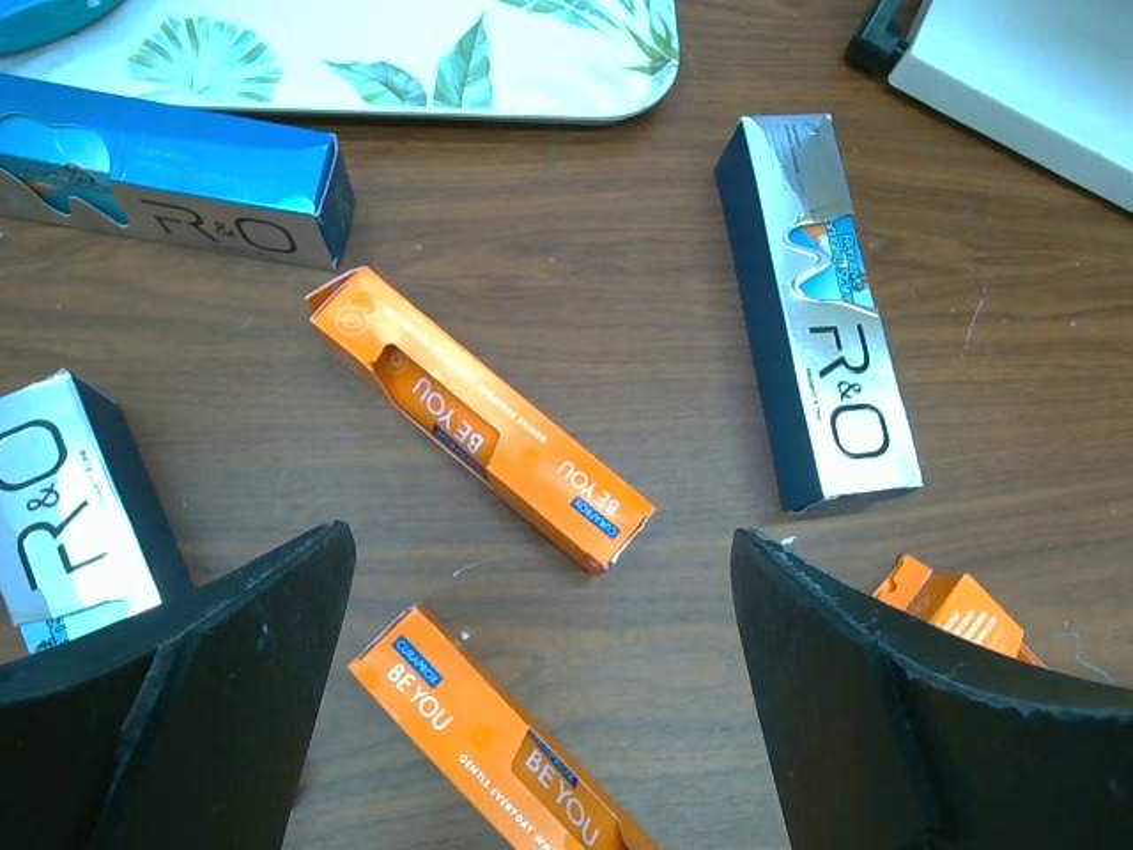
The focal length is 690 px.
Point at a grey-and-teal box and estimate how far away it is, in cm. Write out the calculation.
Location: (818, 337)
Edges: (745, 320), (872, 294)
Size in pixels = √((872 - 745)² + (320 - 294)²) = 130 px
Real size ≈ 5.8 cm
Depth = focal length · real size / size in pixels = 690 · 5.8 / 130 = 30.8 cm
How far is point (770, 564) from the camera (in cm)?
12.1
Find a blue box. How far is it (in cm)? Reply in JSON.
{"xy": [169, 177], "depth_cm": 27.7}
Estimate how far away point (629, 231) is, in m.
0.35
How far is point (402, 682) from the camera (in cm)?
24.9
